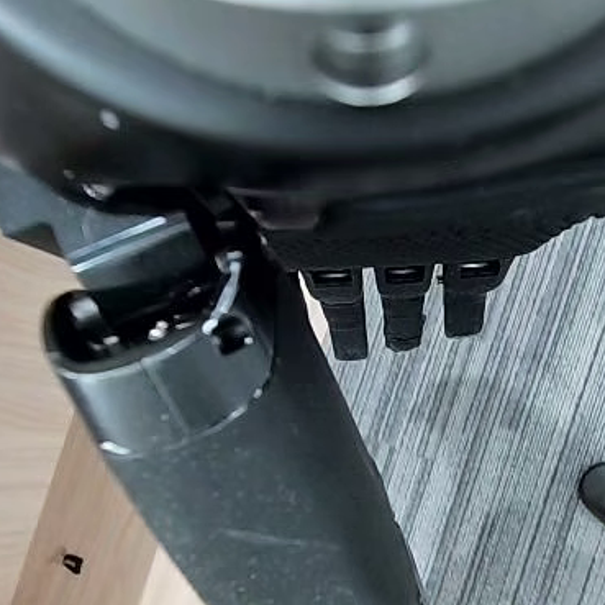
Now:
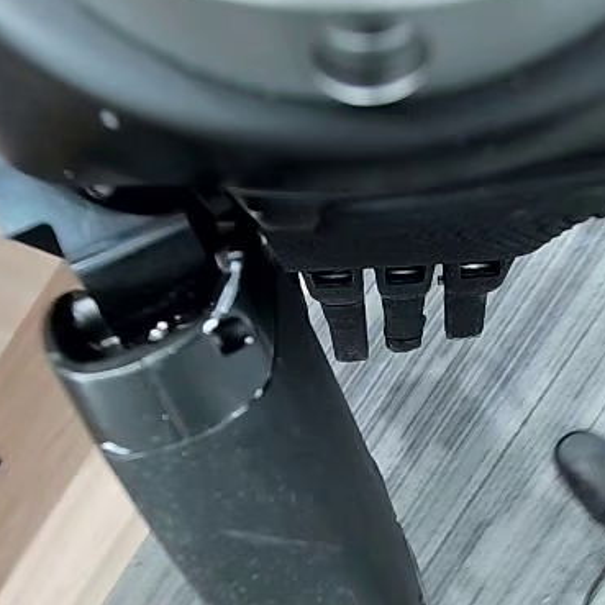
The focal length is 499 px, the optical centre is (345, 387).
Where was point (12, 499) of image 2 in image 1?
[101, 594]
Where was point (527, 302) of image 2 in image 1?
[547, 265]
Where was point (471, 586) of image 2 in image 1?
[577, 563]
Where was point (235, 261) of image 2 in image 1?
on the gripper
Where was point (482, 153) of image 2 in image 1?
on the gripper
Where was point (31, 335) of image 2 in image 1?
[82, 432]
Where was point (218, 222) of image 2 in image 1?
on the gripper
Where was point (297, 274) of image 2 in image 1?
on the gripper
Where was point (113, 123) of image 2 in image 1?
on the gripper
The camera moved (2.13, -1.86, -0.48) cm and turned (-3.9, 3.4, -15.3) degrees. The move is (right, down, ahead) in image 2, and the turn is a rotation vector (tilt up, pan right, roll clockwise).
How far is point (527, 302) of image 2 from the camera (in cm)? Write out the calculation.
Same point in image 1: (547, 265)
Lens distortion: small
Without the rotation = (547, 265) rotated by (3.9, -3.4, 15.3) degrees = (545, 286)
Parallax in x = 545 - 527 = 18 px
Pixels from centre = 545 - 345 = 200 px
Depth = (focal length * move right - pixels from centre * move ahead) / parallax = (499 * 2.13 - 200 * (-0.48)) / 18 = (1062.87 - (-96)) / 18 = 1158.87 / 18 = 64.4 cm
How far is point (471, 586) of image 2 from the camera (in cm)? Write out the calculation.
Same point in image 1: (577, 563)
Lens distortion: small
Without the rotation = (577, 563) rotated by (3.9, -3.4, 15.3) degrees = (490, 571)
Parallax in x = 490 - 471 = 19 px
Pixels from centre = 490 - 345 = 145 px
Depth = (focal length * move right - pixels from centre * move ahead) / parallax = (499 * 2.13 - 145 * (-0.48)) / 19 = (1062.87 - (-69.6)) / 19 = 1132.47 / 19 = 59.6 cm
